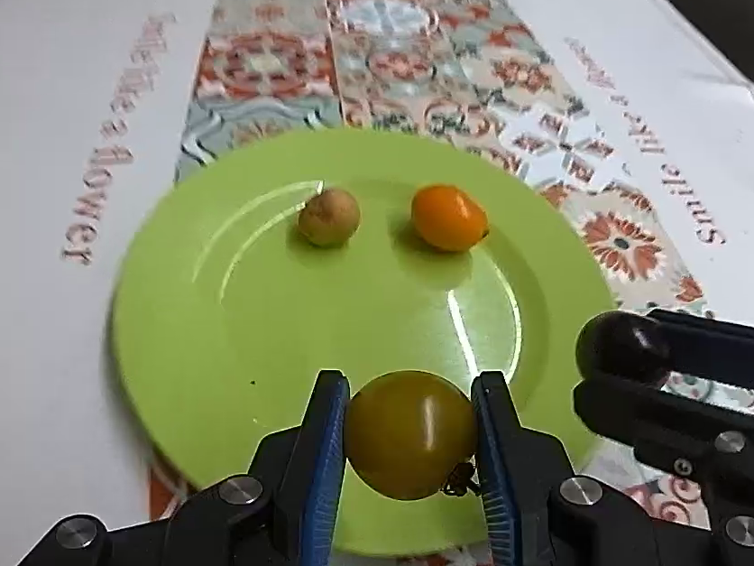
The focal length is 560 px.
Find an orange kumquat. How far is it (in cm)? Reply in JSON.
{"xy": [448, 218], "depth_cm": 25.7}
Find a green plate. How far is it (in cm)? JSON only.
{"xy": [236, 356], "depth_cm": 21.5}
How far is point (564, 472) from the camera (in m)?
0.09
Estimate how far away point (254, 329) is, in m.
0.23
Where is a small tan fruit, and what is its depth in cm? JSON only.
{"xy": [328, 218], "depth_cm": 25.2}
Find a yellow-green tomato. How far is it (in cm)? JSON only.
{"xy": [412, 432], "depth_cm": 10.2}
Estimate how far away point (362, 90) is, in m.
0.37
